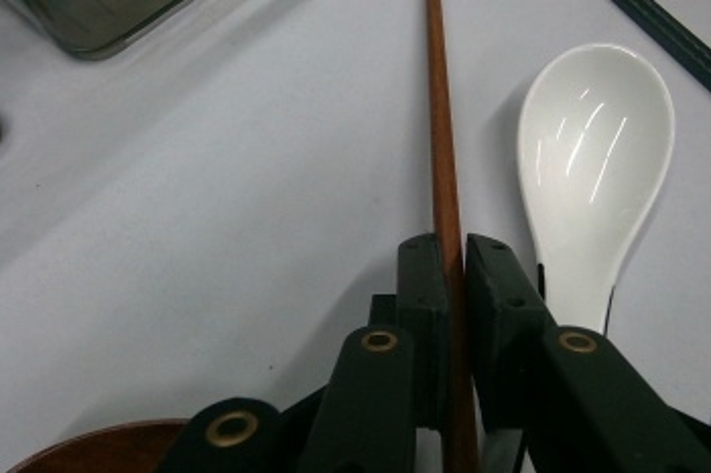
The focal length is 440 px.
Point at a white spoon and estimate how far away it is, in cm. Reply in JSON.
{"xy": [596, 116], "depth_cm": 12.0}
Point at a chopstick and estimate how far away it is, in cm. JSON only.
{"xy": [458, 431], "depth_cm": 7.5}
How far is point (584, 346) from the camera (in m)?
0.067
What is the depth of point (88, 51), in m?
0.132
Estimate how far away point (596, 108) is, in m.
0.120
